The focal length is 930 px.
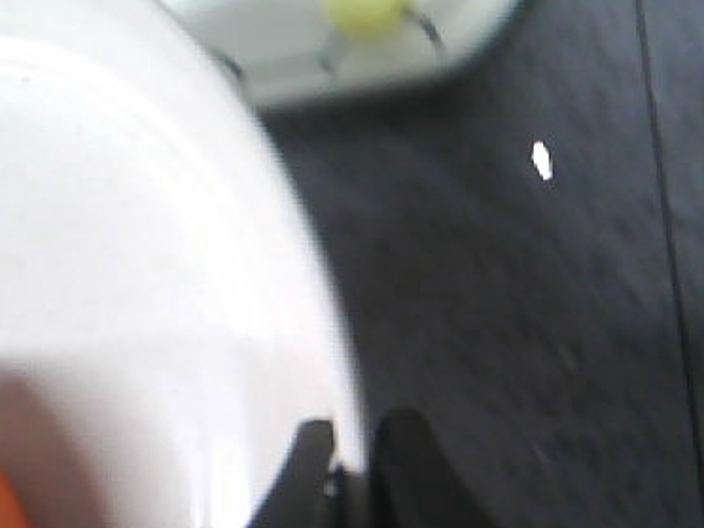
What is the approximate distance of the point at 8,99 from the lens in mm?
167

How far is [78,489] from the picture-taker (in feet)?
0.505

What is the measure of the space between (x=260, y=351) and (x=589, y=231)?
90 mm

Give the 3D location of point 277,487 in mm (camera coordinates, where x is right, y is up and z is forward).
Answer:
(-8, -23, 96)

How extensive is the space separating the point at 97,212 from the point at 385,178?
0.084 meters

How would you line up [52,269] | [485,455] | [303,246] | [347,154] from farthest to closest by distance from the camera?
[347,154], [485,455], [52,269], [303,246]

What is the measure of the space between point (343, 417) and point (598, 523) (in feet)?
0.321

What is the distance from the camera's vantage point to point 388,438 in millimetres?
106

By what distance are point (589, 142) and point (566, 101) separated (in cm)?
1.1

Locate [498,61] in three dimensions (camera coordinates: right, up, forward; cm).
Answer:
(3.5, 4.8, 21.8)

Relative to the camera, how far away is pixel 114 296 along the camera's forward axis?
15.5cm

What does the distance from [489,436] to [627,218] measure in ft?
0.180

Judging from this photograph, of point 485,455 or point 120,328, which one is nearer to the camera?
point 120,328

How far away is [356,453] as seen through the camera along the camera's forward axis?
10.3cm

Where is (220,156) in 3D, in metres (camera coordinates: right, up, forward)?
(-0.021, 0.017, 0.145)

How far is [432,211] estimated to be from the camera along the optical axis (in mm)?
216

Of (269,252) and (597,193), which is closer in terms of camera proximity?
(269,252)

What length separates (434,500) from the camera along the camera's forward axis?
91 mm

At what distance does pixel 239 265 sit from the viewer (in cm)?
14.4

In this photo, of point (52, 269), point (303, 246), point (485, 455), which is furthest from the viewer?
point (485, 455)

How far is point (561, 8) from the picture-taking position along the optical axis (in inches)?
8.42

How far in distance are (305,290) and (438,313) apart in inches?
3.22

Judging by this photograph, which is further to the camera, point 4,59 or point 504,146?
point 504,146
